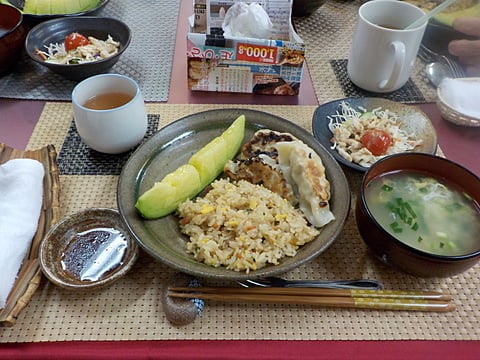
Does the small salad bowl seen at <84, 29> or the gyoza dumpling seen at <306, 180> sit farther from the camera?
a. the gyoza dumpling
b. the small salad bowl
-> b.
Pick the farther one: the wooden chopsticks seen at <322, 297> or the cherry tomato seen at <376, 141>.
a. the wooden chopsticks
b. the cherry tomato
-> b.
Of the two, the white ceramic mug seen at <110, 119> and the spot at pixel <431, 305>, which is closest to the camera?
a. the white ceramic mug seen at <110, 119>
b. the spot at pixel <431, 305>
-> b.
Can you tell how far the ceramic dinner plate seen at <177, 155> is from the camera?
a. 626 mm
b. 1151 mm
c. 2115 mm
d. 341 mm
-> a.
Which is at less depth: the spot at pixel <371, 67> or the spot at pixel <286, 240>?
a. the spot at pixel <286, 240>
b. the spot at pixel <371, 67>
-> a.
